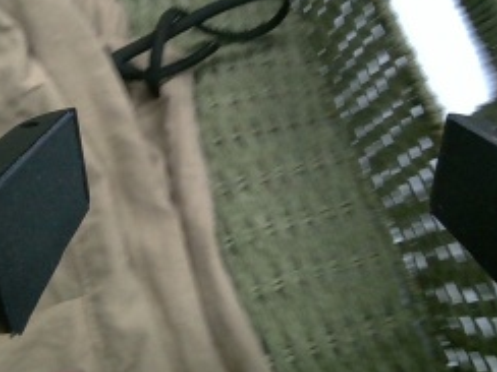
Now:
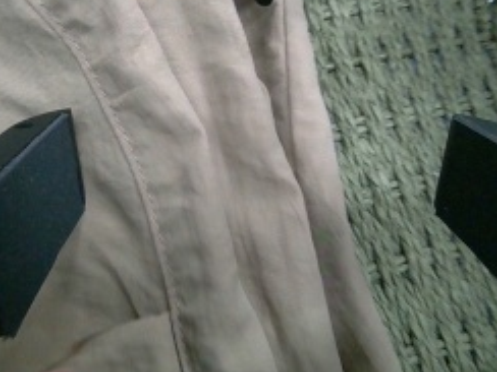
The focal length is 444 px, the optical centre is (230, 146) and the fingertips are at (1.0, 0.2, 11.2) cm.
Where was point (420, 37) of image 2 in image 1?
[281, 117]
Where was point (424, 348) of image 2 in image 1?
[298, 348]
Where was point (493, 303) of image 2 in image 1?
[349, 310]
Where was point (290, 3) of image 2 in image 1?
[181, 96]
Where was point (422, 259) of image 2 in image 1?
[292, 279]
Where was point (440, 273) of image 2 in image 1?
[307, 288]
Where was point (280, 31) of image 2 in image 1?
[172, 115]
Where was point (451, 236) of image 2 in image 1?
[314, 260]
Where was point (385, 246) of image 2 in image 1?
[264, 271]
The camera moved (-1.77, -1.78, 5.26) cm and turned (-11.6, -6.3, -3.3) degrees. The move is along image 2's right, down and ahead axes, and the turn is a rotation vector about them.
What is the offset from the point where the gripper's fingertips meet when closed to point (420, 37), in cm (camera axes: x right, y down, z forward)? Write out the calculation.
In image 1: (281, 117)
Lens distortion: small
With the camera's turn undone = (281, 117) rotated by (11.6, 6.3, 3.3) degrees = (338, 27)
Shift in x = 338 - 420 = -82 px
Pixels from centre = 338 - 230 = 108 px
Depth = (focal length * move right - pixels from centre * move ahead) / shift = (444 * (-1.77) - 108 * 5.26) / (-82) = (-785.88 - 568.08) / (-82) = -1353.96 / (-82) = 16.5 cm
Right of the camera = (x - centre x) * depth / focal length = (420 - 230) * 16.5 / 444 = 7.1 cm
Down from the camera = (y - centre y) * depth / focal length = (37 - 146) * 16.5 / 444 = -4.1 cm
Offset = (right, down, depth) - fingertips = (7.1, -4.1, 16.5) - (1.0, 0.2, 11.2) = (6.1, -4.3, 5.3) cm
Between the fingers? no
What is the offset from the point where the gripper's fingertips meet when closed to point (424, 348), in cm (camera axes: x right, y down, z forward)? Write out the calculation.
In image 1: (298, 348)
Lens distortion: small
With the camera's turn undone = (298, 348) rotated by (11.6, 6.3, 3.3) degrees = (334, 255)
Shift in y = 255 - 348 = -93 px
Pixels from centre = 255 - 146 = 109 px
Depth = (focal length * move down - pixels from centre * move ahead) / shift = (444 * (-1.78) - 109 * 5.26) / (-93) = (-790.32 - 573.34) / (-93) = -1363.66 / (-93) = 14.7 cm
Right of the camera = (x - centre x) * depth / focal length = (424 - 230) * 14.7 / 444 = 6.4 cm
Down from the camera = (y - centre y) * depth / focal length = (348 - 146) * 14.7 / 444 = 6.7 cm
Offset = (right, down, depth) - fingertips = (6.4, 6.7, 14.7) - (1.0, 0.2, 11.2) = (5.4, 6.5, 3.5) cm
Between the fingers? no
